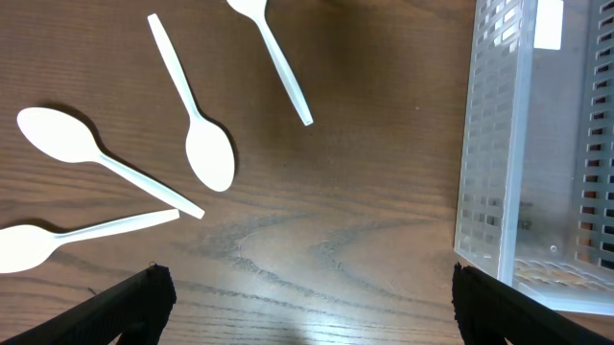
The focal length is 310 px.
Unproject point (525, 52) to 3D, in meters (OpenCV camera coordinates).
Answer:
(0.135, -0.076, 0.194)

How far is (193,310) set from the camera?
0.904ft

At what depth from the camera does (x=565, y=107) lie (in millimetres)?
282

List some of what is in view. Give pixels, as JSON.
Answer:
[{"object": "clear container", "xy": [489, 172]}]

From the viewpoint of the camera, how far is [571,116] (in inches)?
11.10

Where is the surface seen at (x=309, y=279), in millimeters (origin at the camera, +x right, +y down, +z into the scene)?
(-1, 95, 278)

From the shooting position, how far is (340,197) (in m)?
0.279

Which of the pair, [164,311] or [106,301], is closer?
[106,301]

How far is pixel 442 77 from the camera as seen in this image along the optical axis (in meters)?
0.281

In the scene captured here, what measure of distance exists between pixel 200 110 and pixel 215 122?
0.056 ft

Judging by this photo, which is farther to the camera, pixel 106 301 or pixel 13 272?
pixel 13 272

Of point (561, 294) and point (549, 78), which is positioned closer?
point (561, 294)

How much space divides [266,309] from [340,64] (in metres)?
0.229

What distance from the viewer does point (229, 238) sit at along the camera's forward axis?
0.276 metres

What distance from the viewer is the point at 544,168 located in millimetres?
282

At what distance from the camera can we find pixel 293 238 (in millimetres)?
278

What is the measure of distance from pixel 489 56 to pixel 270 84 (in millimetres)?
182

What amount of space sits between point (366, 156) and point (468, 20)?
0.156m
